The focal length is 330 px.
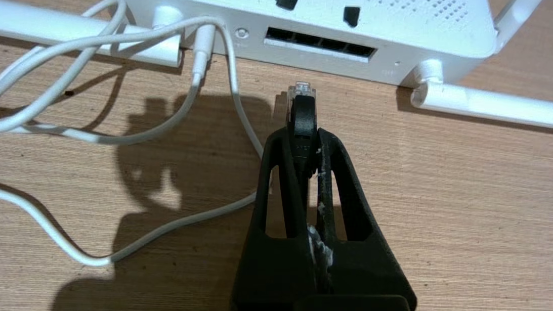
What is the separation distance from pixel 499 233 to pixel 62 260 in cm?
20.5

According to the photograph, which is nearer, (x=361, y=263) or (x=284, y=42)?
(x=361, y=263)

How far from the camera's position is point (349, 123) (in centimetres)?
18.2

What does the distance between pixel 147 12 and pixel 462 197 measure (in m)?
0.184

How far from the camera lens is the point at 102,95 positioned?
0.160 metres

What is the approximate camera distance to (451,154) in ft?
0.612

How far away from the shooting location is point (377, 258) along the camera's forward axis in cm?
7.8

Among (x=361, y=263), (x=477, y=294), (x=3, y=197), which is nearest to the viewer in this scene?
(x=361, y=263)

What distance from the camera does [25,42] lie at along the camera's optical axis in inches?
6.20

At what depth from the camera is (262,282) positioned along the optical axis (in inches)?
2.82

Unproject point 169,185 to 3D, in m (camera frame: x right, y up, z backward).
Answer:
(-0.049, -0.014, -0.151)

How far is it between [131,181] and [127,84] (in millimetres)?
52

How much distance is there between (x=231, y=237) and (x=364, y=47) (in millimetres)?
118

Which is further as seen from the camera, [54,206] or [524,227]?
[524,227]

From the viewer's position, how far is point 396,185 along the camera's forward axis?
17.2 centimetres

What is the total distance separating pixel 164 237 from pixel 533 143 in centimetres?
21.7

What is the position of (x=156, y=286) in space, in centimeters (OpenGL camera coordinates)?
(-4.9, -5.3, -13.3)

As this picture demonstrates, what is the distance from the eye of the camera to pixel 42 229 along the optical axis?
13.3 centimetres

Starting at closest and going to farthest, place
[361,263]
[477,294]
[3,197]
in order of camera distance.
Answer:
[361,263]
[3,197]
[477,294]

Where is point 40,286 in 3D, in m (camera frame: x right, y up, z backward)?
(-0.091, -0.051, -0.126)

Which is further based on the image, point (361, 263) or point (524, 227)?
point (524, 227)

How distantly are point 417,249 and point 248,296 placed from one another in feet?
0.389

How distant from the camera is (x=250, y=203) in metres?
0.151
